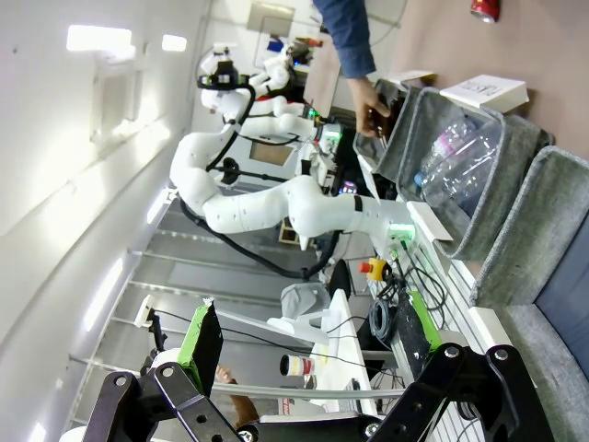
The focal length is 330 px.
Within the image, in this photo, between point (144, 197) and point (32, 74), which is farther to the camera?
point (144, 197)

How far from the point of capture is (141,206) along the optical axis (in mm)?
3970

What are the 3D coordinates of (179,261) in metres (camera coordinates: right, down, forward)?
(-1.458, 0.443, 4.087)

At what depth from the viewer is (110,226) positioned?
10.307ft

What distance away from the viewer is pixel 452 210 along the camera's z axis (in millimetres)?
579

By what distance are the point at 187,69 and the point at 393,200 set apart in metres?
4.630

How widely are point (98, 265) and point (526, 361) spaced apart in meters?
3.427

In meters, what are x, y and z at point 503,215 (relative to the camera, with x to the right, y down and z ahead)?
(0.290, -0.015, 0.402)

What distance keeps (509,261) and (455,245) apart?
5.44 inches

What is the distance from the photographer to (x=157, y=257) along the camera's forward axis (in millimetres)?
4008

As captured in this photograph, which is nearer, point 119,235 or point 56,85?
point 56,85

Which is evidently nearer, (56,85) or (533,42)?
(533,42)

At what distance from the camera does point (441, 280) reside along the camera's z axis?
808mm

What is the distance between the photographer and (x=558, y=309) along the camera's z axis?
0.315 meters

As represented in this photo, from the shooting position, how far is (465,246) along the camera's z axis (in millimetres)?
420

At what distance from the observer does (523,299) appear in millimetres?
365

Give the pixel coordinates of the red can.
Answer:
(485, 9)

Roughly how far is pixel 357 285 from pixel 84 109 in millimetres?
2525
